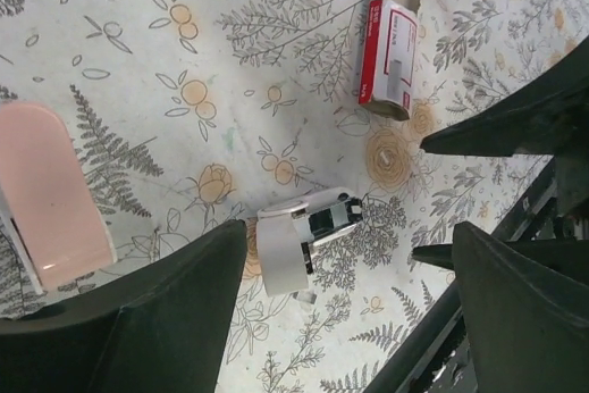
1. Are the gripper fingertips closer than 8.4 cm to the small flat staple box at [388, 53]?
no
